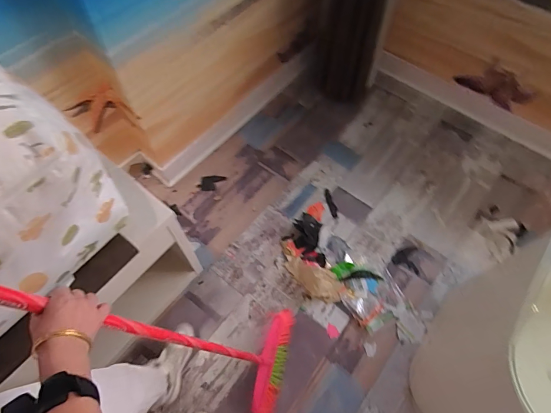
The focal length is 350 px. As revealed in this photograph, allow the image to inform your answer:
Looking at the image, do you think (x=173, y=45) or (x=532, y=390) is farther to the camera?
(x=173, y=45)

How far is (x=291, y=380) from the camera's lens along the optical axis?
1.100 meters

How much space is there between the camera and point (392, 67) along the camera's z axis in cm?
157.9

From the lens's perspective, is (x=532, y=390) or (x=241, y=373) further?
(x=241, y=373)

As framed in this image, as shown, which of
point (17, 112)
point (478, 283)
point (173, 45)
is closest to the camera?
point (17, 112)

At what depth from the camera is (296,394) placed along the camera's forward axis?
1082mm

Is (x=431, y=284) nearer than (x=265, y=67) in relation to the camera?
Yes

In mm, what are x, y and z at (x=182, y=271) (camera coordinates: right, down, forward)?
(-320, 227, 1209)

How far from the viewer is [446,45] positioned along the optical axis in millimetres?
1453

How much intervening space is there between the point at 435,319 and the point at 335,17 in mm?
1216

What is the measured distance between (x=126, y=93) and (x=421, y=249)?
114.4cm

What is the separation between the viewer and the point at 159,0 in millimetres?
903

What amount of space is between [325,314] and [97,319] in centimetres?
86.1

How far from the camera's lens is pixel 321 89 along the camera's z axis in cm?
160.0

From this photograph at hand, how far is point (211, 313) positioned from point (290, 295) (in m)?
0.279

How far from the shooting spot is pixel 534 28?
1301mm

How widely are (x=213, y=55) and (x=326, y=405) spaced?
1182mm

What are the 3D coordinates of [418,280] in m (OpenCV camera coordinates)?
(0.516, 0.267, 1.251)

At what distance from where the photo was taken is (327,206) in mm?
1375

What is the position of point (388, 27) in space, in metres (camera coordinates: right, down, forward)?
(0.466, -0.734, 1.444)

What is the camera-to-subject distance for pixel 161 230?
2.835ft

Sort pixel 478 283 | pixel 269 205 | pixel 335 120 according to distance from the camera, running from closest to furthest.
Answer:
1. pixel 478 283
2. pixel 269 205
3. pixel 335 120

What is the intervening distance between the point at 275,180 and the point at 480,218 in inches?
32.29
